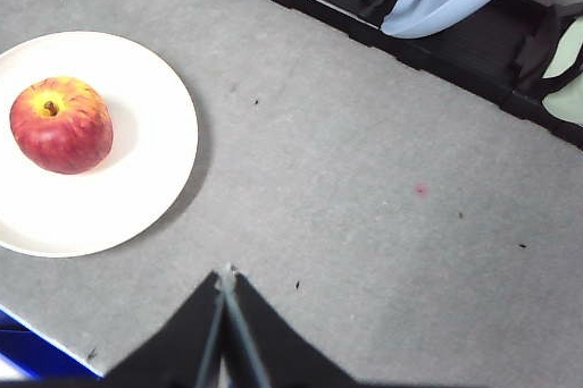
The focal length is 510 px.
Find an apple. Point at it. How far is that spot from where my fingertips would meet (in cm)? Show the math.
Where the fingertips would meet: pixel (230, 283), depth ≈ 13.4 cm
Apple: pixel (60, 126), depth ≈ 36.0 cm
Ahead = object depth − fingertip depth = 36.0 − 13.4 = 22.6 cm
Right of the fingertips ≈ -11.9 cm
Down from the fingertips ≈ -6.7 cm
Total distance = √(ahead² + right² + down²) = √(22.6² + (-11.9)² + (-6.7)²) = 26.4 cm
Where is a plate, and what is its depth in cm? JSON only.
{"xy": [35, 211], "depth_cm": 41.3}
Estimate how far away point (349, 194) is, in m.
0.428
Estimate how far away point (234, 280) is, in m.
0.121
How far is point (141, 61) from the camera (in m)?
0.458
